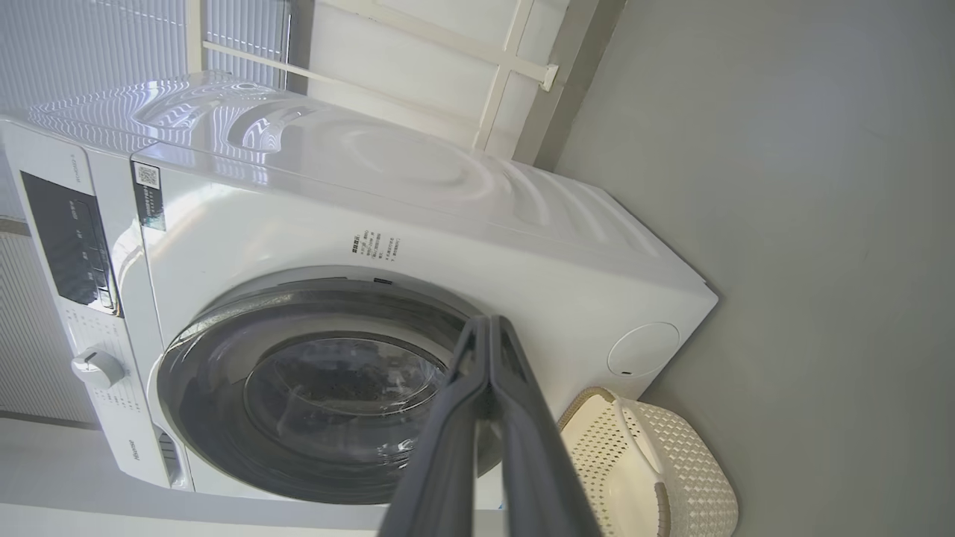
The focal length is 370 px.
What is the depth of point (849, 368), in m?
0.345
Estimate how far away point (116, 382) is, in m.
0.430
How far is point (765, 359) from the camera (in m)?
0.431
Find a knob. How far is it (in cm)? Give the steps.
Location: (97, 368)
Edges: (81, 353), (114, 384)
Span in pixels = √((114 − 81)² + (384 − 353)²) = 45 px
Actual span ≈ 5.1 cm
Distance = focal length × actual span ÷ span in pixels = 370 × 5.1 ÷ 45 = 41.9 cm
